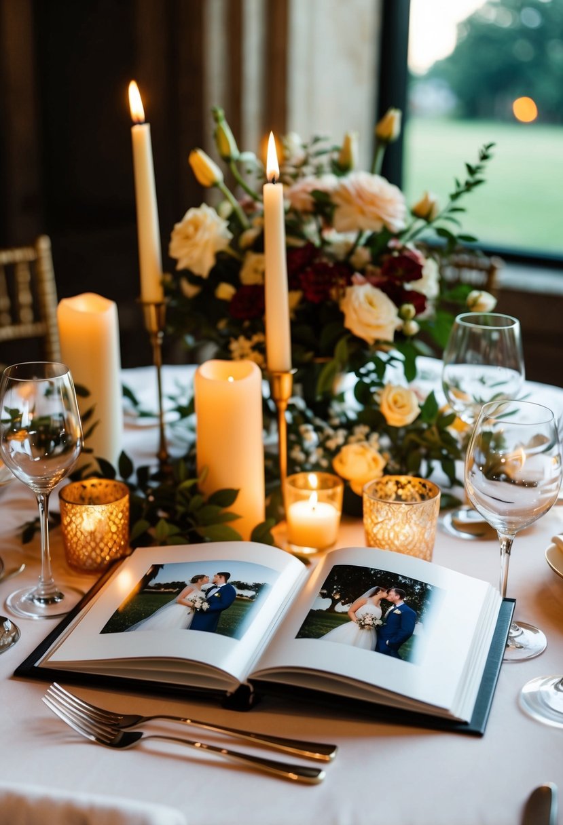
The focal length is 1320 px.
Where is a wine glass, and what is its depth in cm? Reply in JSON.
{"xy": [514, 485], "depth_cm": 96.7}
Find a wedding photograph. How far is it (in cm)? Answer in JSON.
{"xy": [195, 599], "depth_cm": 98.0}
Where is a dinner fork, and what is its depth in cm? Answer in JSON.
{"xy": [235, 733], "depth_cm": 87.8}
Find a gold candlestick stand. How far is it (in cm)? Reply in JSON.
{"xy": [157, 344], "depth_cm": 125.0}
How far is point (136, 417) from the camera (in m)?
1.45
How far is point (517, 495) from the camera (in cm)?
96.4
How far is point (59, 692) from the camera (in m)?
0.92
